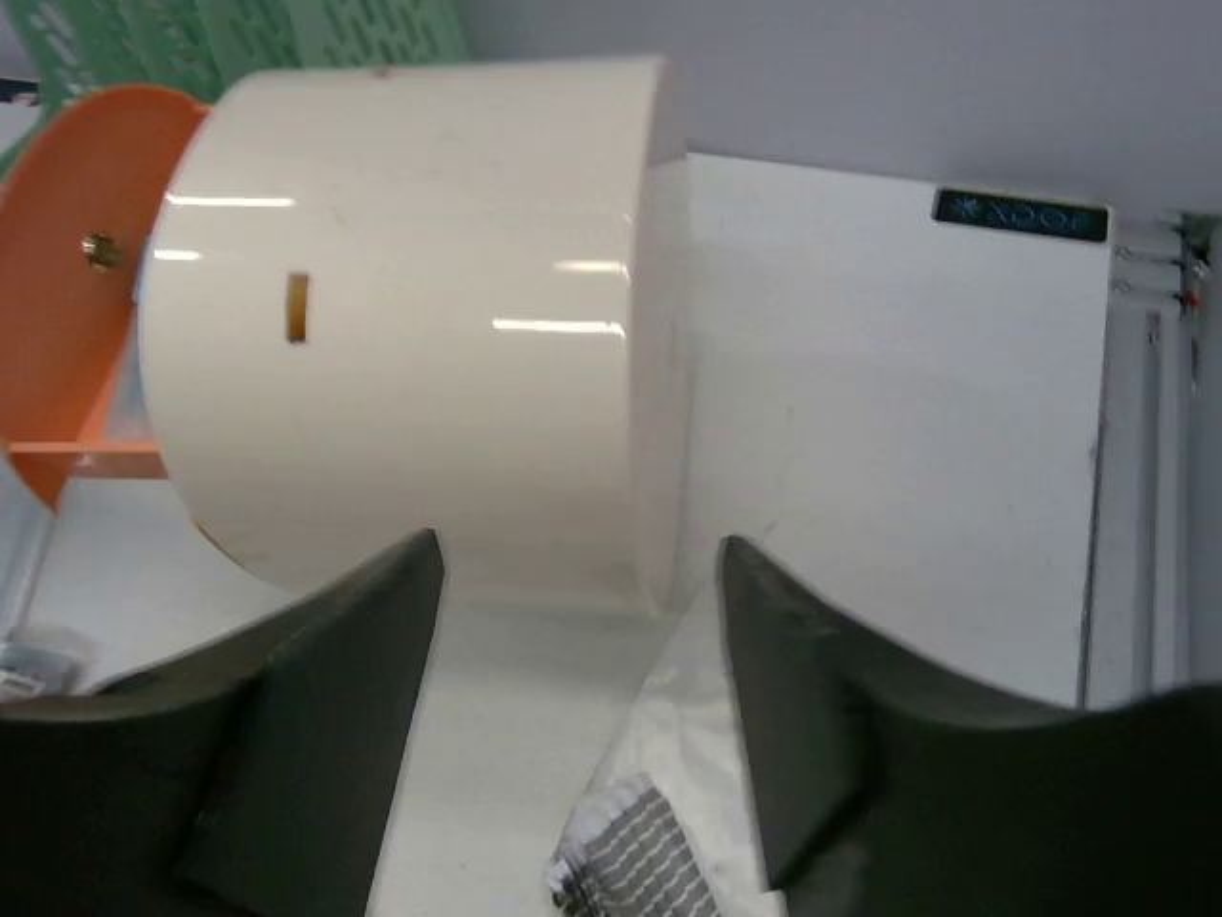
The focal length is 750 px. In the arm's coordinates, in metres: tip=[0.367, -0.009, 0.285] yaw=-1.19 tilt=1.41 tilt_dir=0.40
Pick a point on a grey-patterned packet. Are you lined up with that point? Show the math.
Grey-patterned packet: at (640, 849)
Where the gripper would land if lowered straight down: (670, 763)
Error right in the picture ≈ -0.014 m
Error up in the picture ≈ -0.041 m
Picture right, in the arm's axes = (cos(yaw), sin(yaw)) = (cos(-1.19), sin(-1.19)) = (0.372, -0.928)
Picture up, in the arm's axes = (-sin(yaw), cos(yaw)) = (0.928, 0.372)
Move = error right · picture right + error up · picture up = -0.014 · (0.372, -0.928) + (-0.041) · (0.928, 0.372) = (-0.043, -0.002) m
Target = tip + move = (0.367, -0.009) + (-0.043, -0.002) = (0.324, -0.011) m
Length of the move = √((-0.043)² + (-0.002)²) = 0.043 m
Lined up (within 0.02 m)? 0.043 ≥ 0.02, so no
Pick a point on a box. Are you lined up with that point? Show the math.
Box: at (422, 287)
Where the gripper would land if lowered straight down: (670, 763)
Error right in the picture ≈ -0.055 m
Error up in the picture ≈ 0.100 m
Picture right, in the arm's axes = (cos(yaw), sin(yaw)) = (cos(-1.19), sin(-1.19)) = (0.372, -0.928)
Picture up, in the arm's axes = (-sin(yaw), cos(yaw)) = (0.928, 0.372)
Move = error right · picture right + error up · picture up = -0.055 · (0.372, -0.928) + 0.100 · (0.928, 0.372) = (0.072, 0.088) m
Target = tip + move = (0.367, -0.009) + (0.072, 0.088) = (0.439, 0.079) m
Length of the move = √(0.072² + 0.088²) = 0.114 m
Lined up (within 0.02 m)? 0.114 ≥ 0.02, so no
